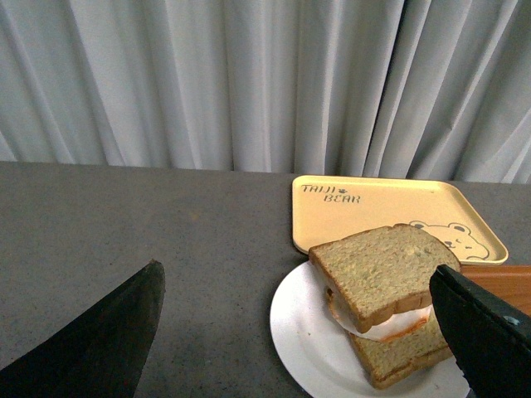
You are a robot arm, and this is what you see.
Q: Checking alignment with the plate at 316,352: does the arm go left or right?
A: right
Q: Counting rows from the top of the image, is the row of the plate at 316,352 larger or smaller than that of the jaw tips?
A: larger
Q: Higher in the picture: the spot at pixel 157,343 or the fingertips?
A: the fingertips
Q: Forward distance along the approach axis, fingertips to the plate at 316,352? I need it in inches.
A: 5.5 inches
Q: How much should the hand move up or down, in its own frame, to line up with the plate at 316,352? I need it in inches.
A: 9.3 inches down
